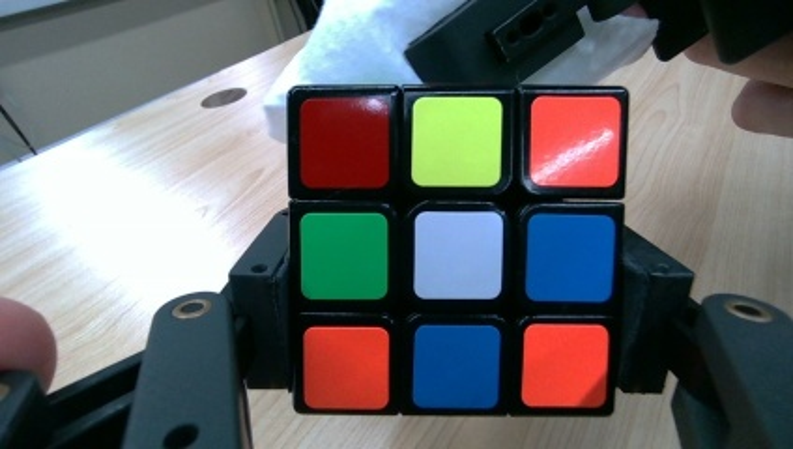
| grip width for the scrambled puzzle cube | 6 cm |
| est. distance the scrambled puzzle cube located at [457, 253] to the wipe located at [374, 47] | 7 cm |
